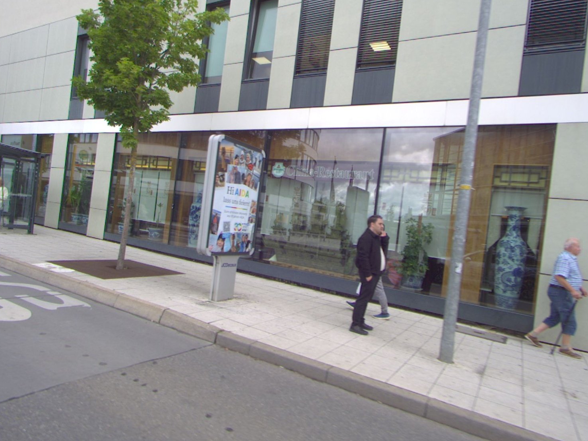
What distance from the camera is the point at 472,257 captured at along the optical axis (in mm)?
7402

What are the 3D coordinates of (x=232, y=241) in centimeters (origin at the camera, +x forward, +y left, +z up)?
(647, 102, -34)

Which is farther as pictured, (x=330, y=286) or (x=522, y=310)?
(x=330, y=286)

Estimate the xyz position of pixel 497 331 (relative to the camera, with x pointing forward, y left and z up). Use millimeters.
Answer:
(6991, -3606, -1893)

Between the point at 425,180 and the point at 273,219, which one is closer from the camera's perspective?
the point at 425,180

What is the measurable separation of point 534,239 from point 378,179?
3.02m

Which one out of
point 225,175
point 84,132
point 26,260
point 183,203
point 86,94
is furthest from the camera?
point 84,132

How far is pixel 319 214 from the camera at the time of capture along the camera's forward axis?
9.29 metres

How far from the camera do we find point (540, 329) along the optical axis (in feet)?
20.4

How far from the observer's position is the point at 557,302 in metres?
5.94

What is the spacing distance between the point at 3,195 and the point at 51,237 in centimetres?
170

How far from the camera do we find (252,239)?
6.99 m

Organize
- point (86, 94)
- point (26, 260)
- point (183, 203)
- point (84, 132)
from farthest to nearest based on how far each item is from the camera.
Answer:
point (84, 132) → point (183, 203) → point (86, 94) → point (26, 260)

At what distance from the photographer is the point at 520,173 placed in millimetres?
7280

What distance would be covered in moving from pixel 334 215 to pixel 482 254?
10.7 ft

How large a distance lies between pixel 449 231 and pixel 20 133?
1676cm

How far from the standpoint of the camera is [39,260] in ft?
26.2

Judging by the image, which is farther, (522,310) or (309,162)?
(309,162)

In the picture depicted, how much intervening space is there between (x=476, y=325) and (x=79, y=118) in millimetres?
13800

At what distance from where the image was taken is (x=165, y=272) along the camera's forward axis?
8483 millimetres

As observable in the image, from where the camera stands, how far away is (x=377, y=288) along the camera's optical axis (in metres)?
5.74

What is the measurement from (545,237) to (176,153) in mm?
9392

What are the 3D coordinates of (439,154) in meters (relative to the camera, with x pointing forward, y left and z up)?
(7.81, -2.88, 1.26)
